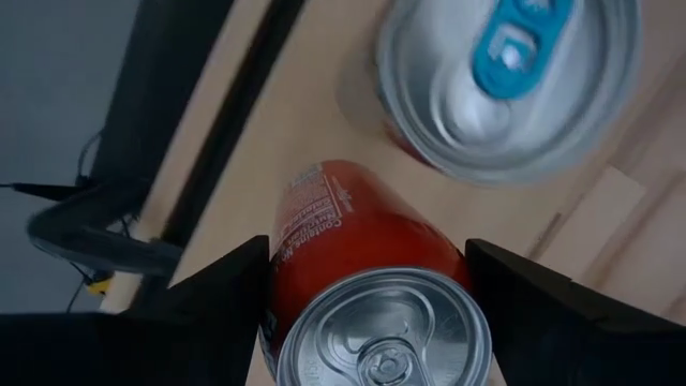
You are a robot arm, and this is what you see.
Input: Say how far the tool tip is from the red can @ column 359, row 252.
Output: 3.2 centimetres
